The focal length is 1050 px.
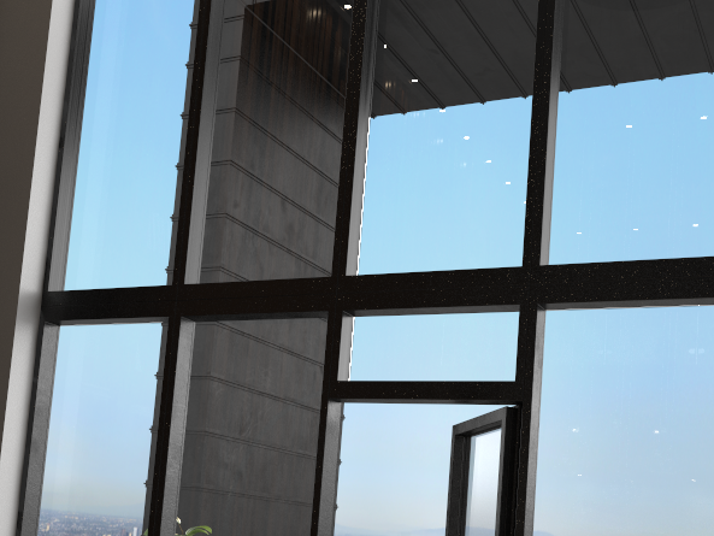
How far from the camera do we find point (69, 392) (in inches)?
208

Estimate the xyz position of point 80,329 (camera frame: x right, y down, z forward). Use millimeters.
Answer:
(-1428, 312, 5367)

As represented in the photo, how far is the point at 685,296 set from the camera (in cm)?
401

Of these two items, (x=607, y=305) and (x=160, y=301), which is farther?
(x=160, y=301)

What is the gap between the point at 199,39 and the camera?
536cm

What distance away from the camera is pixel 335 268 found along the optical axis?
469 cm

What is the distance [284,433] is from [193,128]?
1584 mm

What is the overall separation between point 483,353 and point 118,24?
2.79 meters

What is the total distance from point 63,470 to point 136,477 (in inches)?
18.5

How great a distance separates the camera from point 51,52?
561 centimetres

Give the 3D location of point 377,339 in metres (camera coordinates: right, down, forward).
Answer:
(0.09, 0.31, 4.63)

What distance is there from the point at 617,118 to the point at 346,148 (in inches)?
45.5

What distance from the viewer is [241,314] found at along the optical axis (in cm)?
485

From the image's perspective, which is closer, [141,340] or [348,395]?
[348,395]

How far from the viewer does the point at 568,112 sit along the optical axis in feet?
14.8

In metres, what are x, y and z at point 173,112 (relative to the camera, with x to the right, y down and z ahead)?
(-0.93, -0.78, 5.45)

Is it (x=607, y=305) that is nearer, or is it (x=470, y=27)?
(x=607, y=305)

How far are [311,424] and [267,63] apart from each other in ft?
5.89

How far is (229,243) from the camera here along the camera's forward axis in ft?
16.7

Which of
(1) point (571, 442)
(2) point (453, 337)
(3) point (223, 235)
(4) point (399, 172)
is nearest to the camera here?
(1) point (571, 442)

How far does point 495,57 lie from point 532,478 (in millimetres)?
1822

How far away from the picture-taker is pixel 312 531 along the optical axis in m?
4.39

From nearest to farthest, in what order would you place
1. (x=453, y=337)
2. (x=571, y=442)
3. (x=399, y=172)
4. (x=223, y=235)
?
(x=571, y=442) < (x=453, y=337) < (x=399, y=172) < (x=223, y=235)
